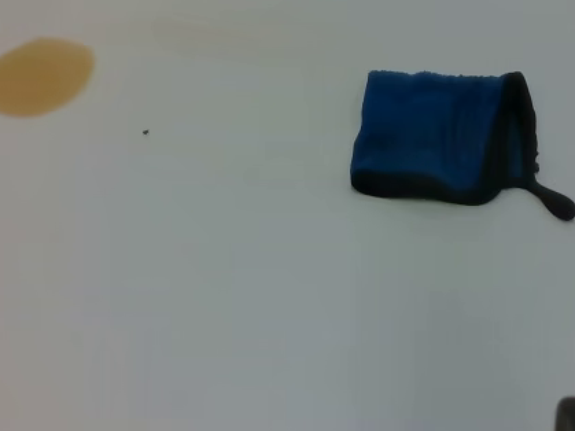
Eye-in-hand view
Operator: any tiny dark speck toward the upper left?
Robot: Yes, there's one.
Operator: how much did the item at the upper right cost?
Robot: Can't tell its price from the photo.
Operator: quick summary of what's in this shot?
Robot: A blue, cloth-like item with black edging lies at the upper right of a pale surface, with a yellowish rounded patch at the top left.
Operator: distance camera point column 34, row 269
Give it in meters. Leave out the unit.
Robot: 0.540
